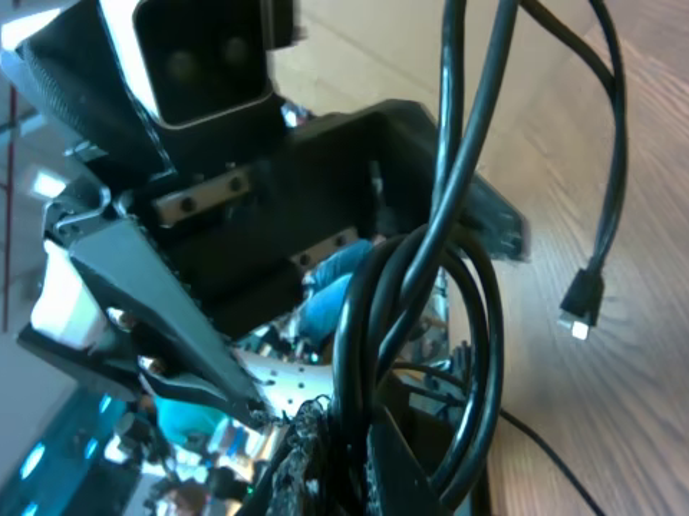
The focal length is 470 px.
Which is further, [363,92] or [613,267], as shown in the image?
[363,92]

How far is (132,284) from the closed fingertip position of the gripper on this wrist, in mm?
77

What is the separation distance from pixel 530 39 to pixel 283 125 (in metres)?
0.735

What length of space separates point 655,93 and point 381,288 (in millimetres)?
538

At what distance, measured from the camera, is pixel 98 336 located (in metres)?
0.444

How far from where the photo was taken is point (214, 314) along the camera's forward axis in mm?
182

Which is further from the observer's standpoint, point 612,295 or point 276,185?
point 612,295

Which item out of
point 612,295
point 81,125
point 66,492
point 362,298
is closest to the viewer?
point 362,298

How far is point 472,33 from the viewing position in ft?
2.524

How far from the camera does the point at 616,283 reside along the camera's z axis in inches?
16.41

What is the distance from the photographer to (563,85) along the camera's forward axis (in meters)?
0.697

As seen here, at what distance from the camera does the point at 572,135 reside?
0.608m

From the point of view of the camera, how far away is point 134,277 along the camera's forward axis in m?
0.133

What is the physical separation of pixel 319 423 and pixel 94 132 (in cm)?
18.4

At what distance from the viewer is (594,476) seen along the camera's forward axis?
0.350 m

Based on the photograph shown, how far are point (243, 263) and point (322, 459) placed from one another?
0.411 ft

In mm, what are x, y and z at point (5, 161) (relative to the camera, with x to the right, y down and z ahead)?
(-3079, -880, 4291)

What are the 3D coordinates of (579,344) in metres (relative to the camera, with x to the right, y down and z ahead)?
(0.219, 0.081, 0.426)

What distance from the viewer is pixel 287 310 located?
195 mm

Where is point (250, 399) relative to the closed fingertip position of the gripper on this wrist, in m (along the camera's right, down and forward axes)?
(-0.026, 0.000, 0.020)

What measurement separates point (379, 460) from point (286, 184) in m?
0.131

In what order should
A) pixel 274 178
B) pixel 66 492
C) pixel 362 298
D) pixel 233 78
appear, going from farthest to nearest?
pixel 66 492 > pixel 274 178 > pixel 233 78 > pixel 362 298

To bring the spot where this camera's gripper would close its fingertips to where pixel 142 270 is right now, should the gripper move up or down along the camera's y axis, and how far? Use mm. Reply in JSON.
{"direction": "up", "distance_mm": 31}

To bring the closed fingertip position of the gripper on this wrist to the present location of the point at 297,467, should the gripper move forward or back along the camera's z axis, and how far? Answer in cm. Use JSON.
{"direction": "back", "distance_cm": 2.8}

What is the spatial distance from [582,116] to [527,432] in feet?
1.356

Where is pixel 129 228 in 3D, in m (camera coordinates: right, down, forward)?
(-0.065, -0.009, 0.143)

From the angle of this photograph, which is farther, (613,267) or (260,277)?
(613,267)
